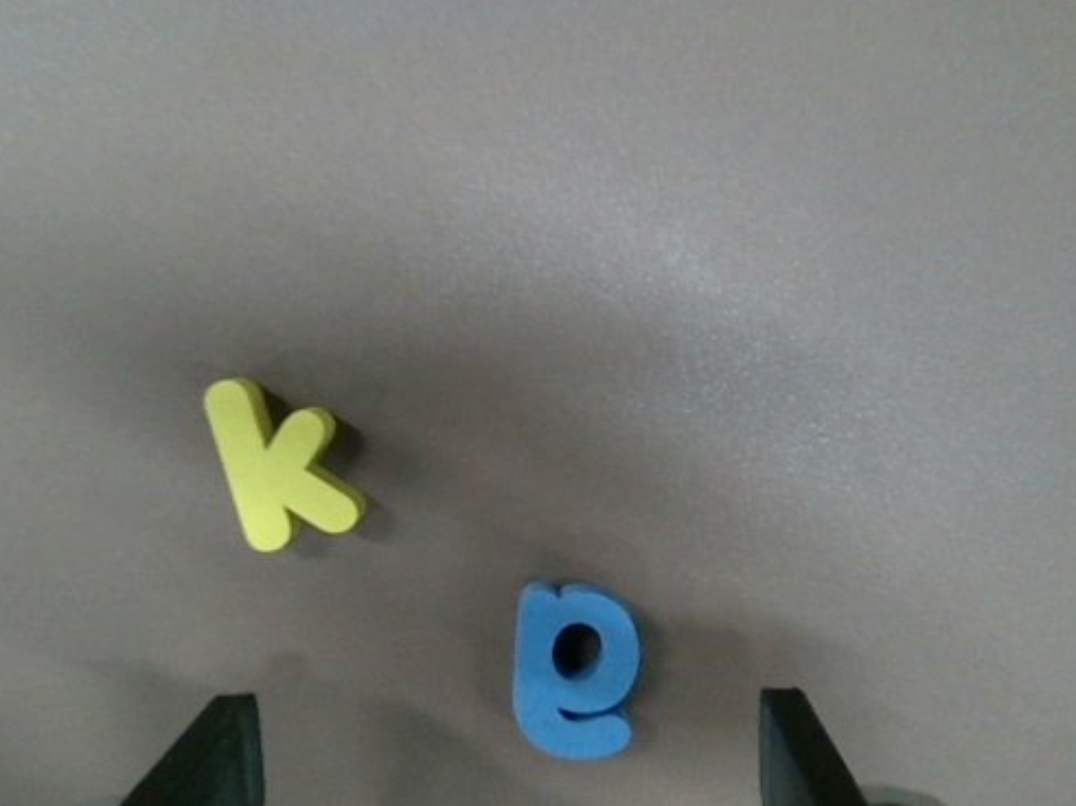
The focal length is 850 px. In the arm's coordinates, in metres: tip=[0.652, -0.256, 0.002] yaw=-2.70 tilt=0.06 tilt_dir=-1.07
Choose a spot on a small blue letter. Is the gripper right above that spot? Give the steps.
Small blue letter: pixel (575, 669)
Spot straight below the gripper: (512, 704)
Error right in the image ≈ 0.012 m
Error up in the image ≈ 0.005 m
Image right, in the arm's axes = (cos(yaw), sin(yaw)) = (cos(-2.70), sin(-2.70)) = (-0.904, -0.427)
Image up, in the arm's axes = (-sin(yaw), cos(yaw)) = (0.427, -0.904)
Move = error right · image right + error up · image up = 0.012 · (-0.904, -0.427) + 0.005 · (0.427, -0.904) = (-0.009, -0.010) m
Goal = tip + move = (0.652, -0.256) + (-0.009, -0.010) = (0.643, -0.266) m
Length of the move = √((-0.009)² + (-0.010)²) = 0.013 m
Lined up (within 0.02 m)? 0.013 < 0.02, so yes
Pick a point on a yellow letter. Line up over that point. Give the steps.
Yellow letter: pixel (279, 461)
Spot straight below the gripper: (512, 704)
Error right in the image ≈ -0.042 m
Error up in the image ≈ 0.049 m
Image right, in the arm's axes = (cos(yaw), sin(yaw)) = (cos(-2.70), sin(-2.70)) = (-0.904, -0.427)
Image up, in the arm's axes = (-sin(yaw), cos(yaw)) = (0.427, -0.904)
Move = error right · image right + error up · image up = -0.042 · (-0.904, -0.427) + 0.049 · (0.427, -0.904) = (0.059, -0.026) m
Goal = tip + move = (0.652, -0.256) + (0.059, -0.026) = (0.711, -0.282) m
Length of the move = √(0.059² + (-0.026)²) = 0.064 m
Lined up to begin with (within 0.02 m)? 0.064 ≥ 0.02, so no
